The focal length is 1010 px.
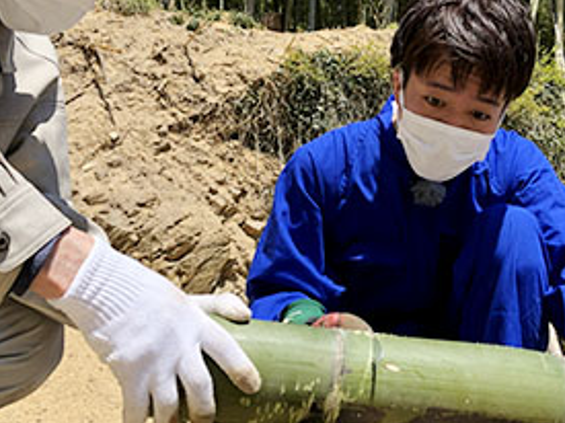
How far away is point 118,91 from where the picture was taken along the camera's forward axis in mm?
8196

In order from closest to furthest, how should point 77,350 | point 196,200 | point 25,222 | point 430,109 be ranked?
point 25,222 → point 430,109 → point 77,350 → point 196,200

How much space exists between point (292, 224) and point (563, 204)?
72 cm

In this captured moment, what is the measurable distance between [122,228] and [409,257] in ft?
16.4

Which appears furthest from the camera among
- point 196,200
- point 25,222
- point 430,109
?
point 196,200

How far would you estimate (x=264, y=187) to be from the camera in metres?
8.01

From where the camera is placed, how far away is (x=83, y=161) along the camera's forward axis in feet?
25.5

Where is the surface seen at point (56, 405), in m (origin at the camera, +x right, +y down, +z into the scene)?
(-1.19, 1.03, 5.50)

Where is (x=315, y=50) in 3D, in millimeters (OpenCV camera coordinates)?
(279, -1370, 8556)

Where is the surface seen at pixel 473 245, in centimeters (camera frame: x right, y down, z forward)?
(48, 8, 251)

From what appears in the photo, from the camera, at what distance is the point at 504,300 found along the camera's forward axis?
2.43m

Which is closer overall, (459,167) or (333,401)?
(333,401)

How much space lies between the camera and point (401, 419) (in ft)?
6.14

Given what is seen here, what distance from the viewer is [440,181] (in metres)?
2.61

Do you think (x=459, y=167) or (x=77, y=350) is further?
(x=77, y=350)

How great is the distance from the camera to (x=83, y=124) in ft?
26.1

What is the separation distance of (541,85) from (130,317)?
295 inches

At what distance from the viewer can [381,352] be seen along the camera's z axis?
1839mm

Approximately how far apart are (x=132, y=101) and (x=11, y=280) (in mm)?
6612

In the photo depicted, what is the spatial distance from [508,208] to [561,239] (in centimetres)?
17

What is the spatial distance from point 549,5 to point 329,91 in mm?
7875

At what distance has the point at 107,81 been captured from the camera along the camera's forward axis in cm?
824
